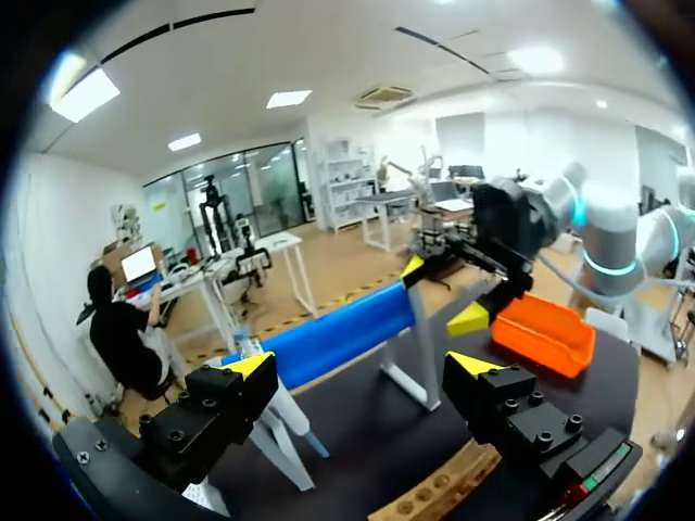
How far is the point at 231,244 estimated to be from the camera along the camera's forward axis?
2.771 meters

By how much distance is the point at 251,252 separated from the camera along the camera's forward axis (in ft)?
5.119

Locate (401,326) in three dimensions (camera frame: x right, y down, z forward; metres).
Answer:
(0.060, 0.078, 0.318)

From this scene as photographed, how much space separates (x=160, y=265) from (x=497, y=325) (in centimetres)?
208.0

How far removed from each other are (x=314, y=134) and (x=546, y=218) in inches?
191.94

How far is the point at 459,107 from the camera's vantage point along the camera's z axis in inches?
151.47

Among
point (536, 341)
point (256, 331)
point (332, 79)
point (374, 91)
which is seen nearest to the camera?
point (536, 341)

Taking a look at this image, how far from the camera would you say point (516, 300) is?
54.0 centimetres

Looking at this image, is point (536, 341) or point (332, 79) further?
point (332, 79)

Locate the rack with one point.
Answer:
(436, 497)

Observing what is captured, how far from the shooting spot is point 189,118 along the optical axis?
2142 millimetres

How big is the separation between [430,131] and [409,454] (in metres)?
7.121

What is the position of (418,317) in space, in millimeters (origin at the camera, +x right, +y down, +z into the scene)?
(88, 68, 327)

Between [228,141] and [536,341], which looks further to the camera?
[228,141]

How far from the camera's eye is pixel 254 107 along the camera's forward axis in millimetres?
2744

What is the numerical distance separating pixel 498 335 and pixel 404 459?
371 mm

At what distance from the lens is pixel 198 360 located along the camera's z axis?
1611mm

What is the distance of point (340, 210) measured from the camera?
179.19 inches
